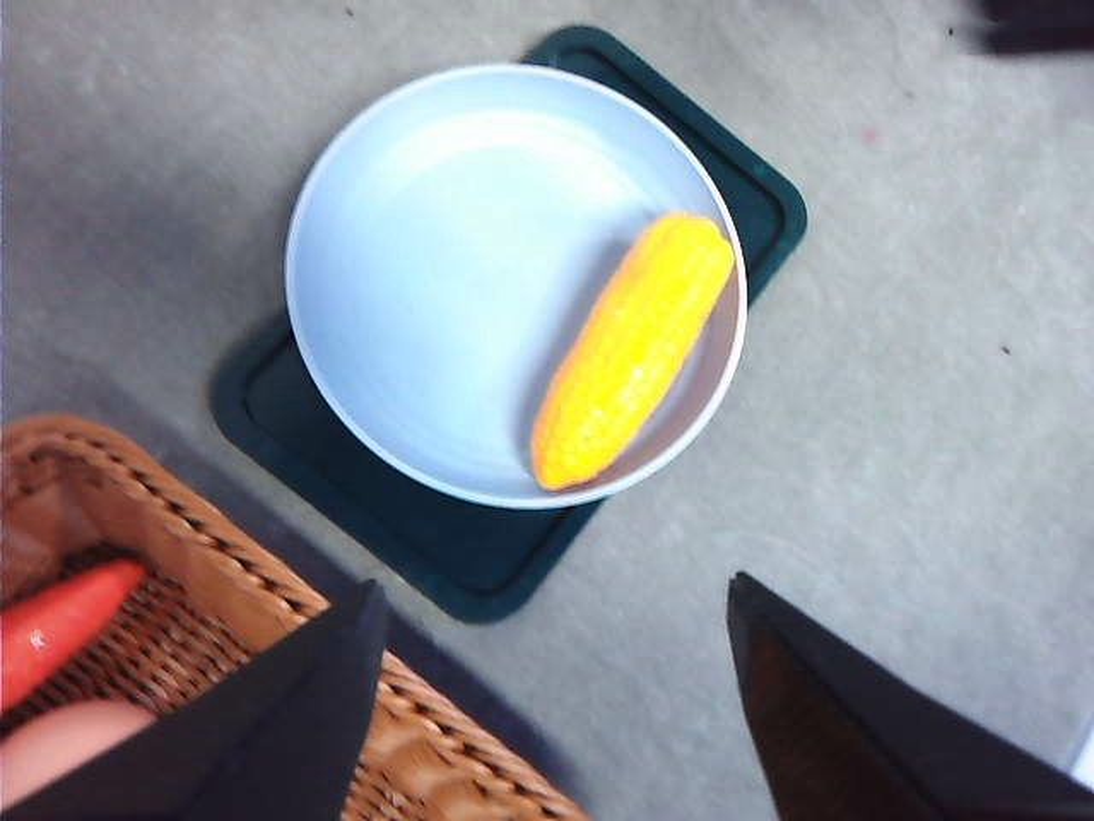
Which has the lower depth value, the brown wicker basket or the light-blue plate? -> Going with the brown wicker basket.
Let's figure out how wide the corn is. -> I'd put it at 1.7 inches.
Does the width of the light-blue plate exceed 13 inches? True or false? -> false
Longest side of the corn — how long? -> I'd say 5.5 inches.
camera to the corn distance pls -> Depth: 13.1 inches.
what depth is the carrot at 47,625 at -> Its depth is about 10.9 inches.
